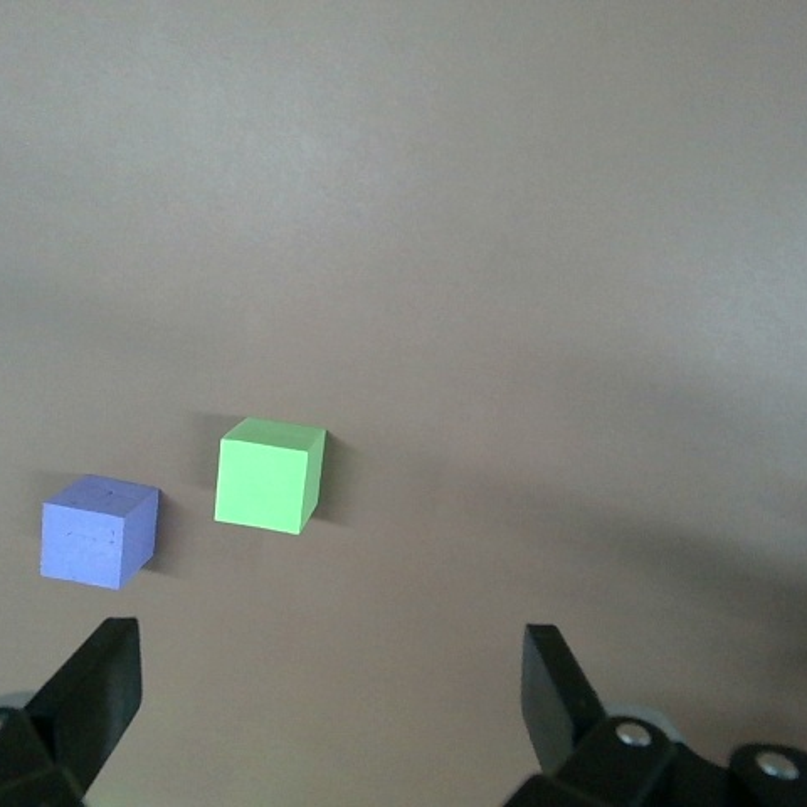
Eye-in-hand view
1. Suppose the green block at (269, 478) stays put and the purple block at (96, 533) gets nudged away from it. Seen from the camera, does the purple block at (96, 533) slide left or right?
Left.
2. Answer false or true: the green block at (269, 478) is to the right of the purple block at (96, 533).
True.
